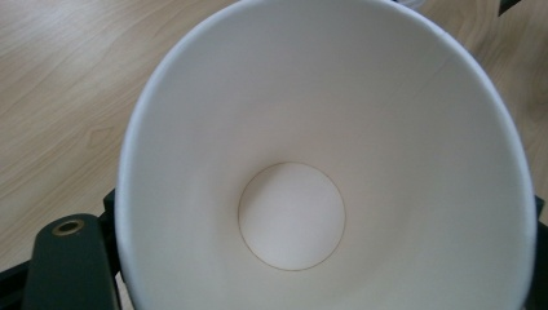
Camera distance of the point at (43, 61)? It's roughly 21.6 cm from the lens.
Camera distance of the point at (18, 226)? It's roughly 16.6 cm from the lens.
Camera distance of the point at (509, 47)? It's roughly 33.9 cm from the lens.
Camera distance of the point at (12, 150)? It's roughly 18.3 cm from the lens.
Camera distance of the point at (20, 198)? It's roughly 17.2 cm from the lens.
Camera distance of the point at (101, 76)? It's roughly 22.0 cm from the lens.
